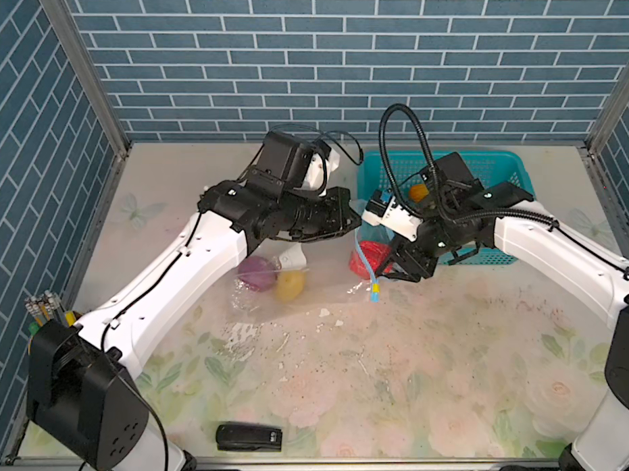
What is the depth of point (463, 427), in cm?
82.5
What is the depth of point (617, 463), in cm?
60.0
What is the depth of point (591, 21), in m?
1.020
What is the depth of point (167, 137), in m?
1.262
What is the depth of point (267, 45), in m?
1.057
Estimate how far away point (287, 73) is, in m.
1.110
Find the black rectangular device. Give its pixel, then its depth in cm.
(228, 437), 77.7 cm
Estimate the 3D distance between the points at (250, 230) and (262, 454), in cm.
44.8
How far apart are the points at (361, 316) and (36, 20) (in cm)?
82.8
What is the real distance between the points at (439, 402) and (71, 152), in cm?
88.2
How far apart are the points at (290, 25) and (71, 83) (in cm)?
48.7
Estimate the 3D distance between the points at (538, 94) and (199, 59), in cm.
77.7
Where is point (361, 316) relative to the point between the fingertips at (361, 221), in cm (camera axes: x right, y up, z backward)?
0.7, -19.1, -16.2
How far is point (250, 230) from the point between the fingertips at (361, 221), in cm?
27.0
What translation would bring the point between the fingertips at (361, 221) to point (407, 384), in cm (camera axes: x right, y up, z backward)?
8.3, -28.8, -7.8
